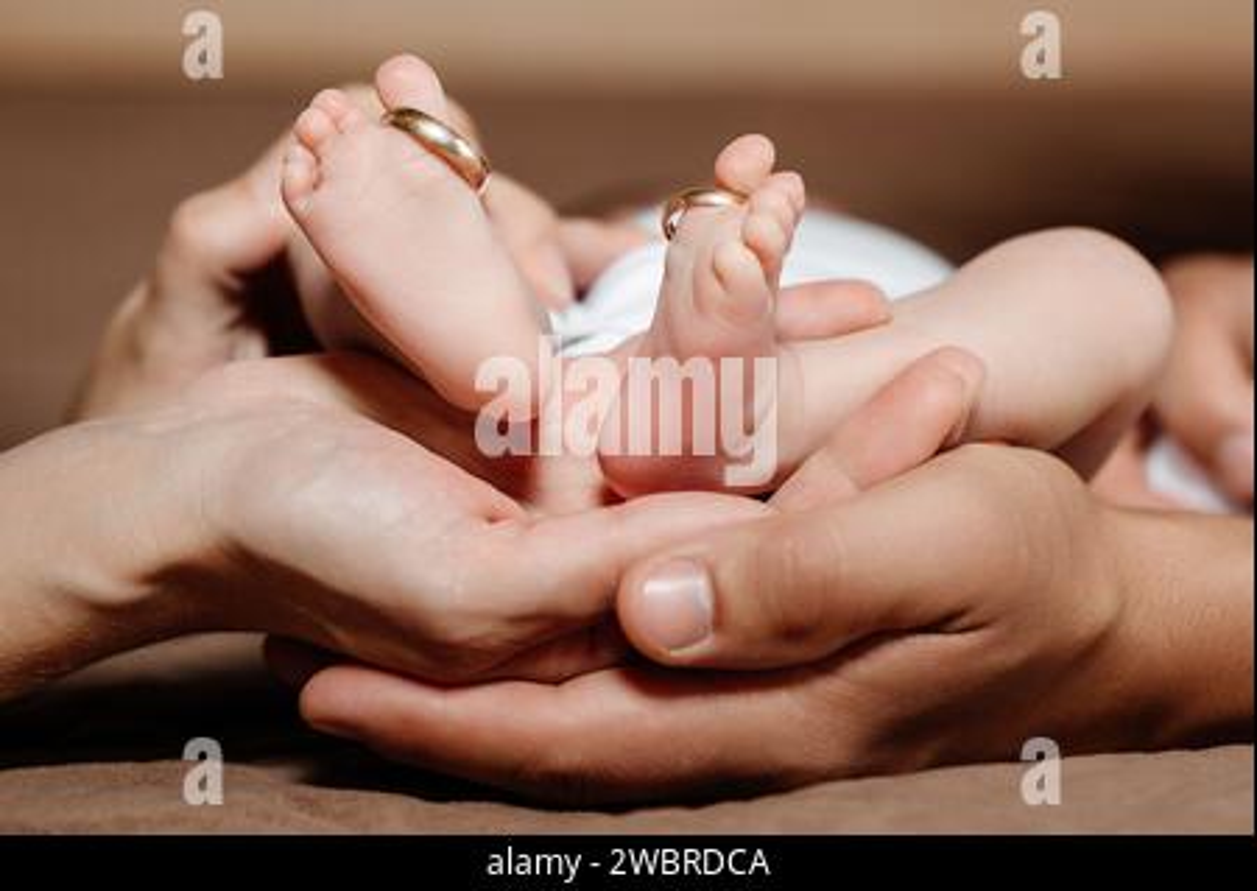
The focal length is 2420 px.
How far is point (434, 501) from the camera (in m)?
0.397
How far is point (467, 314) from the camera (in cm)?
42.2
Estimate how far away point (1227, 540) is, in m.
0.478
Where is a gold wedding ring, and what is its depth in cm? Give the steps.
Pixel: (442, 146)
Opposite edges: (392, 110), (487, 177)
Apparent size = √((487 − 392)² + (177 − 110)²) = 116 px
Actual size ≈ 2.1 cm
Distance from the camera = focal length × actual size / apparent size = 2420 × 2.1 / 116 = 43.8 cm
